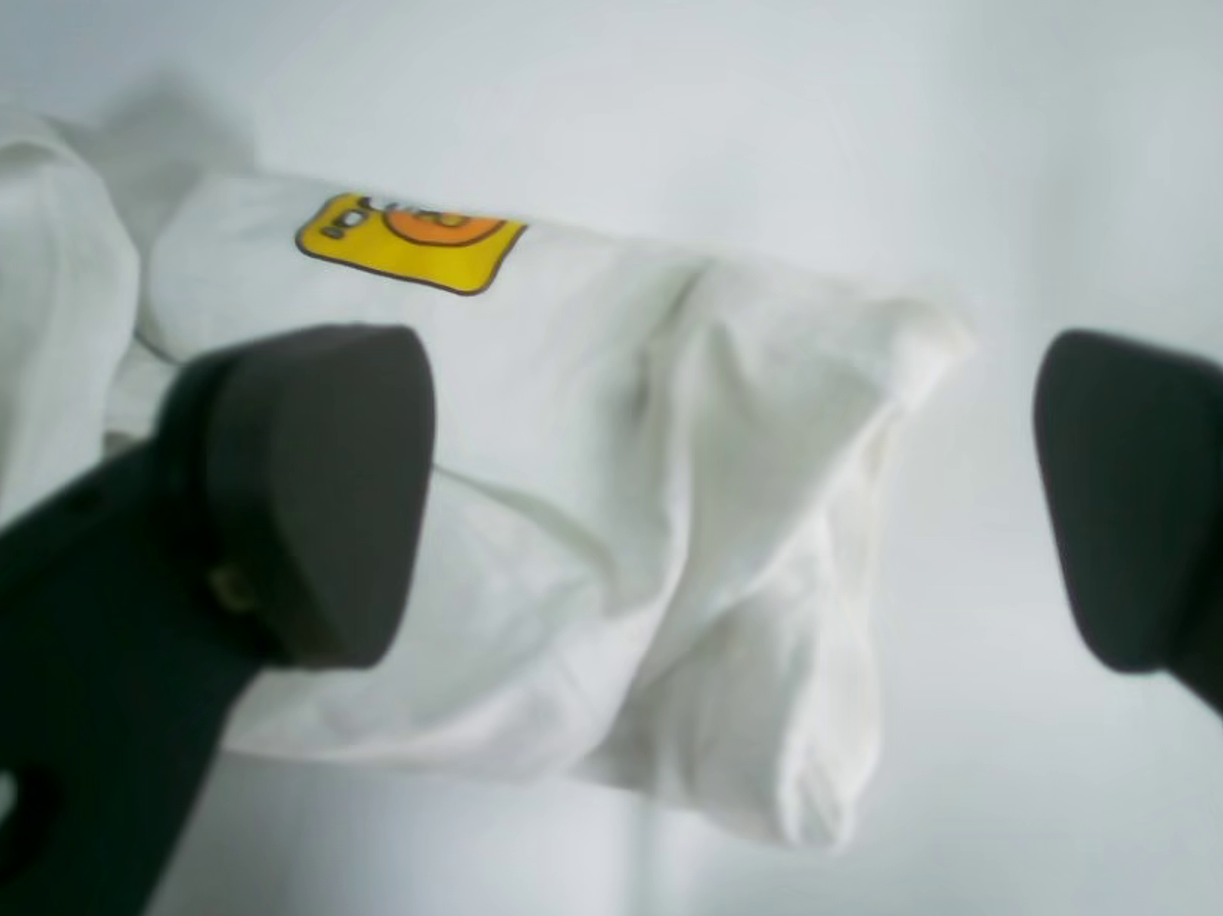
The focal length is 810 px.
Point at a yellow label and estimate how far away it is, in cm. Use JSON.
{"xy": [412, 242], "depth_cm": 29.9}
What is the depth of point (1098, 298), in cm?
28.7
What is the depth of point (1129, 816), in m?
0.253
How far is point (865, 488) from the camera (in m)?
0.276
